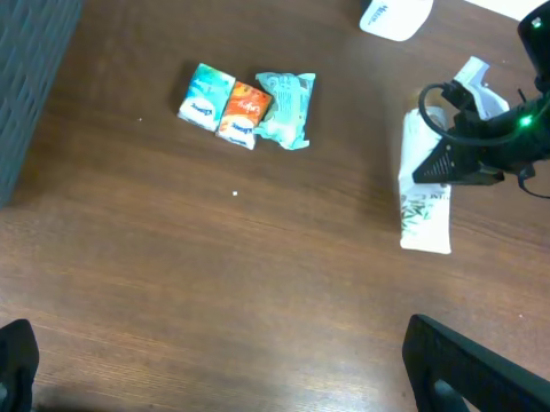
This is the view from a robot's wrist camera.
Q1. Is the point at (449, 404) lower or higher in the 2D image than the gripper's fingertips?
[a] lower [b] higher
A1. [a]

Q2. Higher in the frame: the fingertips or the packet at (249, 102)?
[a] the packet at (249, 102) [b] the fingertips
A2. [a]

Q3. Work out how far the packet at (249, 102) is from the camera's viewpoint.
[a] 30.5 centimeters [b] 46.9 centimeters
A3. [b]

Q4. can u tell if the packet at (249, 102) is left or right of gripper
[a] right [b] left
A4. [a]

